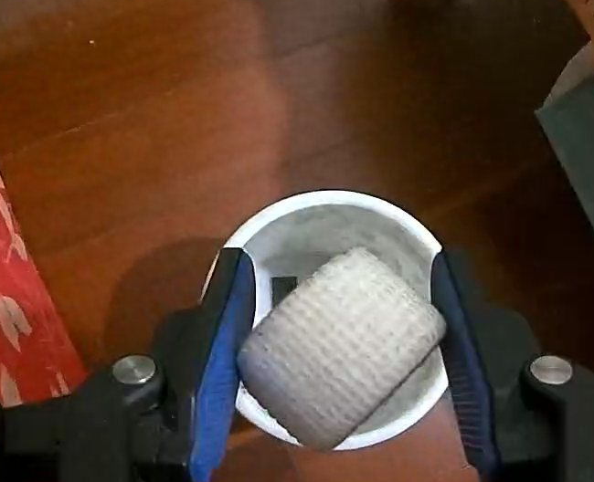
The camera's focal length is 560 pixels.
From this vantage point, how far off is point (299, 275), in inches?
About 21.9 in.

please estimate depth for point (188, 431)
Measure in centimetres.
It's roughly 7.7 cm from the lens.

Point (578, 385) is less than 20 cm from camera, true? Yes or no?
Yes.

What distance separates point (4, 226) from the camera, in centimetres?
46.9 cm, roughly.

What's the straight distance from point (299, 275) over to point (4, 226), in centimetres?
My estimate is 28.6 cm.

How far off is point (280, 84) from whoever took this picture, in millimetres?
I'd estimate 604 mm.

